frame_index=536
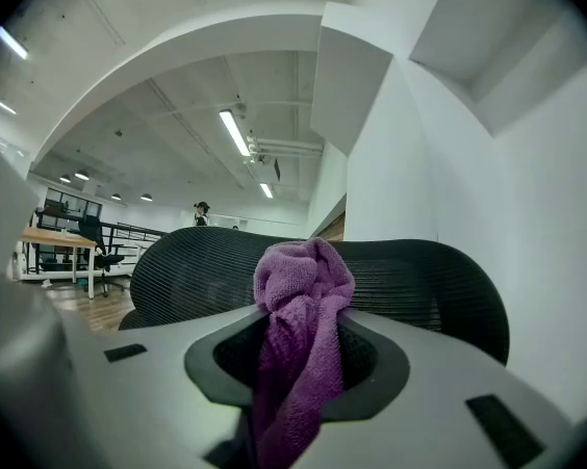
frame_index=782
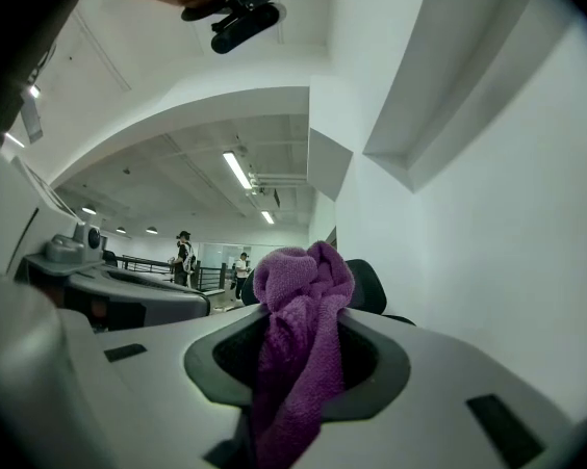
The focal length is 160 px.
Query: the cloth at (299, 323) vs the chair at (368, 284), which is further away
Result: The chair
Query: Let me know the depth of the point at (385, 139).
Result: About 40.3 cm
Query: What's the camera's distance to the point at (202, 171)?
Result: About 323.2 cm
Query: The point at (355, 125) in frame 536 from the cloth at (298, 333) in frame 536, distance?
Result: About 54.0 cm
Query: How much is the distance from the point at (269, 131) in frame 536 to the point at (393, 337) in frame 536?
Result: About 319.0 cm
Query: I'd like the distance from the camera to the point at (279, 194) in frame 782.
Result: About 409.1 cm
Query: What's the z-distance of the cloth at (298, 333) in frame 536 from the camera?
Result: About 8.5 cm
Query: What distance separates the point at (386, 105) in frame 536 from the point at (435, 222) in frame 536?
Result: About 27.1 cm
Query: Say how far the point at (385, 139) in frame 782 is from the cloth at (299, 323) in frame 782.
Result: About 55.2 cm
